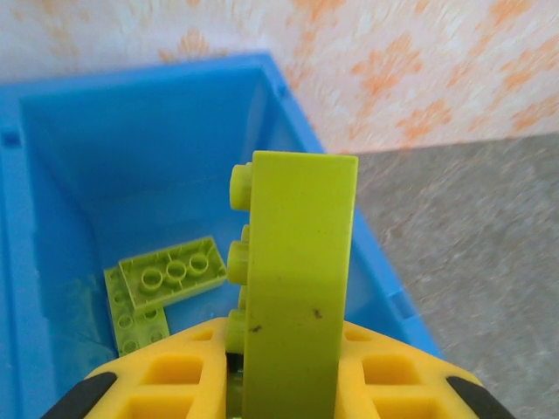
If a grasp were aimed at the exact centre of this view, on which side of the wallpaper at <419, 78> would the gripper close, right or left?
left
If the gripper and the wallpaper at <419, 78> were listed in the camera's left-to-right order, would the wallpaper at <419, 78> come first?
no
